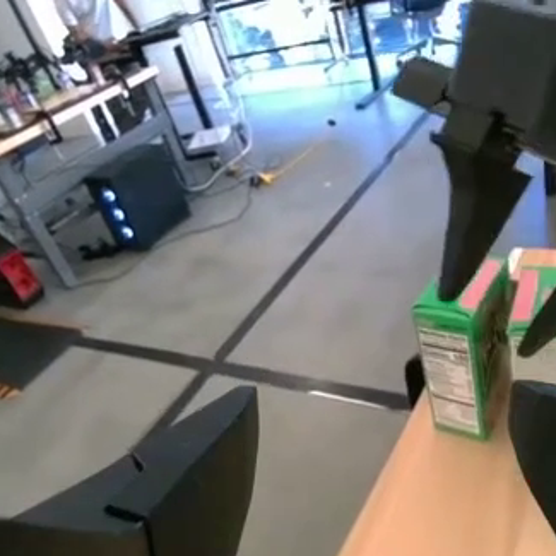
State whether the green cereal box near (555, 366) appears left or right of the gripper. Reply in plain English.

Right, as far as I can tell.

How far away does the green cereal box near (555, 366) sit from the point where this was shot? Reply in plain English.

0.336 m, roughly.

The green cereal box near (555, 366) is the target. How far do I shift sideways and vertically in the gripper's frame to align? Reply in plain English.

Go 0.126 m to the right and 0.090 m down.

